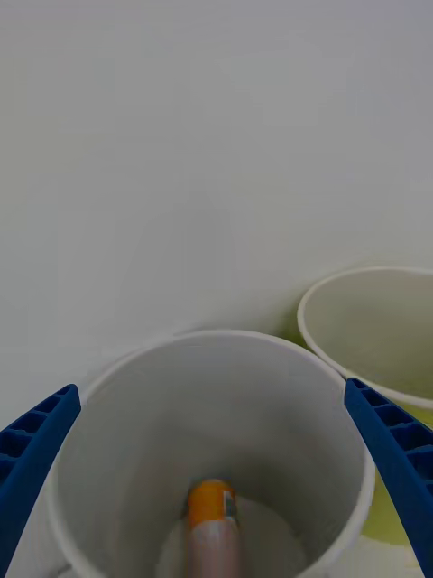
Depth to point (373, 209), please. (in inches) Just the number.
15.0

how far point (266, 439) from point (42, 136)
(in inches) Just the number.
12.4

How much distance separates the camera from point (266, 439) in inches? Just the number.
13.6

